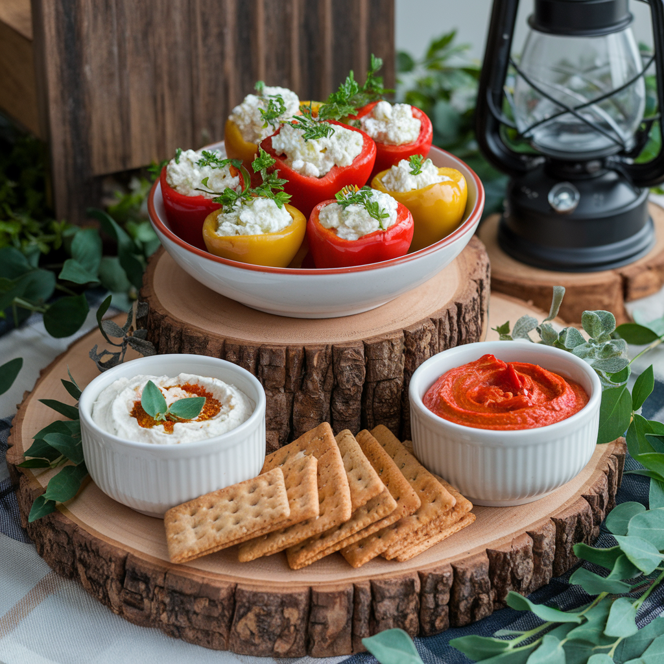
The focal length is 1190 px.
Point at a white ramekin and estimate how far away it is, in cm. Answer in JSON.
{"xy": [505, 449], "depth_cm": 60.8}
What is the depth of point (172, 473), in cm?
60.5
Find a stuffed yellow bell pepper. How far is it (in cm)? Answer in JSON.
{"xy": [255, 222], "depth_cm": 65.3}
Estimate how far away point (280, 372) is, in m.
0.672
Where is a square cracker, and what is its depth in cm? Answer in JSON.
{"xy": [410, 522], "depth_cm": 61.0}
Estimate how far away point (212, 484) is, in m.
0.617
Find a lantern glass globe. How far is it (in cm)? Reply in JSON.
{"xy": [578, 87], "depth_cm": 90.3}
